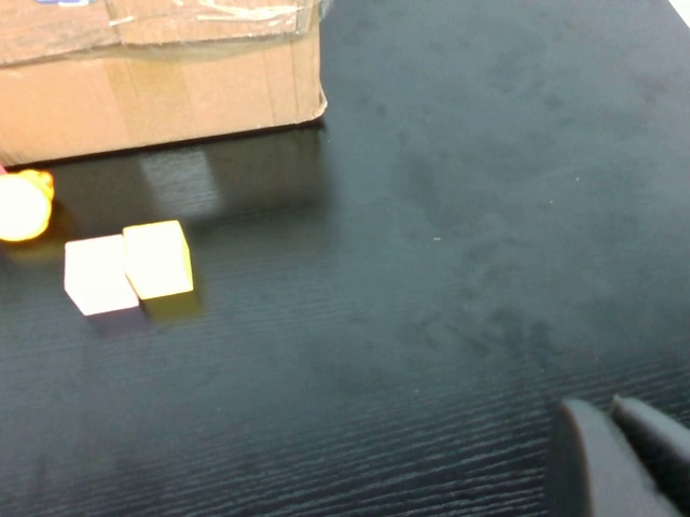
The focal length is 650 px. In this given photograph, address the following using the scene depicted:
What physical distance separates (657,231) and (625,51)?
0.661 feet

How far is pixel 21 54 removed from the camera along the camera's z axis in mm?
424

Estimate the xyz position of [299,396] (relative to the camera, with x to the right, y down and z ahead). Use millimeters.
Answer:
(-28, 79, 415)

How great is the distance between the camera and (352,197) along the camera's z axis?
50.2 cm

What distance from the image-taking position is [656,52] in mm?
596

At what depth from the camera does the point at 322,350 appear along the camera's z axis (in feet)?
1.419

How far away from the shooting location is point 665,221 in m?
0.492

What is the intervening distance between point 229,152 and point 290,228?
0.302ft

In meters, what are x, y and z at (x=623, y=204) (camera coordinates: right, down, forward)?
(0.213, -0.053, 0.500)

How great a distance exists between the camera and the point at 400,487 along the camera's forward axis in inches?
15.23

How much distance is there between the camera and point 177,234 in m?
0.439

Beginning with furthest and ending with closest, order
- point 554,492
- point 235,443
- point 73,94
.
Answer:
point 73,94
point 235,443
point 554,492

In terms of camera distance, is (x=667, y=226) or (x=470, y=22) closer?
(x=667, y=226)

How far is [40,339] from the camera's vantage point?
17.15 inches

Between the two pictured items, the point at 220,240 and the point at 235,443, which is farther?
the point at 220,240

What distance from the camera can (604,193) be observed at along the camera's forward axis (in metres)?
0.506

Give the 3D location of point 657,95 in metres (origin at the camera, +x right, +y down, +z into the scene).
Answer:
(0.269, -0.153, 0.566)

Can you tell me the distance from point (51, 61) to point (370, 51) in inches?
10.75

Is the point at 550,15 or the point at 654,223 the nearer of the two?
the point at 654,223

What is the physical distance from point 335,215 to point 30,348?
228 mm

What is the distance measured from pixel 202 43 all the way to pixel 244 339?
20.2 centimetres

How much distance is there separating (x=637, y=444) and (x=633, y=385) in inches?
13.77

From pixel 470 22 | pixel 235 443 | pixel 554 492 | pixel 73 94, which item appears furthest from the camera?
pixel 470 22
